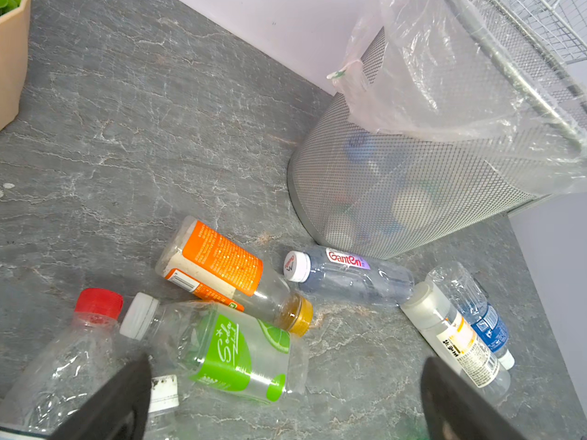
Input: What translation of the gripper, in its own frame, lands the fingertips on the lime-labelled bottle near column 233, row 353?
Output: left 3.4 cm, then down 12.9 cm, then forward 11.5 cm
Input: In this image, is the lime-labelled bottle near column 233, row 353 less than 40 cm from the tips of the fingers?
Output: yep
